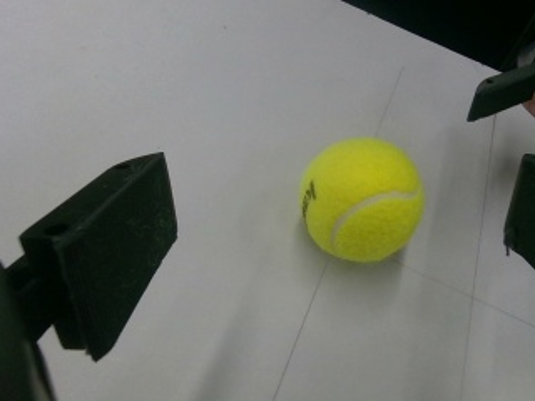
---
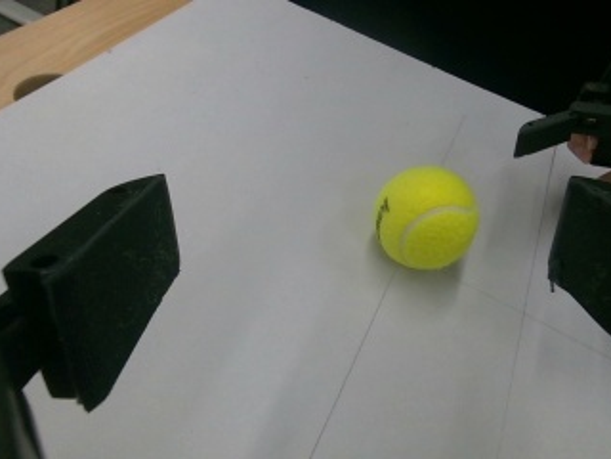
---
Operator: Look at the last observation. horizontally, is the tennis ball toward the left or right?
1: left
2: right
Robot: 2
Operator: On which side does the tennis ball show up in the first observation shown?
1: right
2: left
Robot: 1
